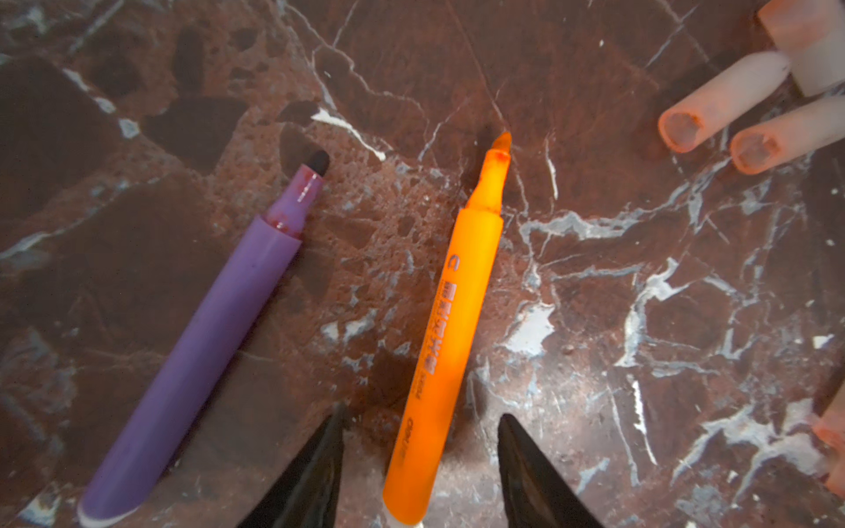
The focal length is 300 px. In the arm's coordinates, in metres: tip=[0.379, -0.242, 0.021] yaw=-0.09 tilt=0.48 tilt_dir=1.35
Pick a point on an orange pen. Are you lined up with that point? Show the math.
Orange pen: pixel (450, 329)
Going straight down, the gripper lands at: (418, 434)
Offset right in the picture ≈ 0.010 m
Offset up in the picture ≈ 0.031 m
Picture right, in the arm's axes = (cos(yaw), sin(yaw)) = (cos(-0.09), sin(-0.09)) = (0.996, -0.090)
Picture up, in the arm's axes = (-sin(yaw), cos(yaw)) = (0.090, 0.996)
Move = offset right × picture right + offset up × picture up = 0.010 × (0.996, -0.090) + 0.031 × (0.090, 0.996) = (0.013, 0.030) m
Target = tip + move = (0.379, -0.242) + (0.013, 0.030) = (0.392, -0.212) m
Length of the move = √(0.013² + 0.030²) = 0.033 m
Lined up (within 0.02 m)? 0.033 ≥ 0.02, so no
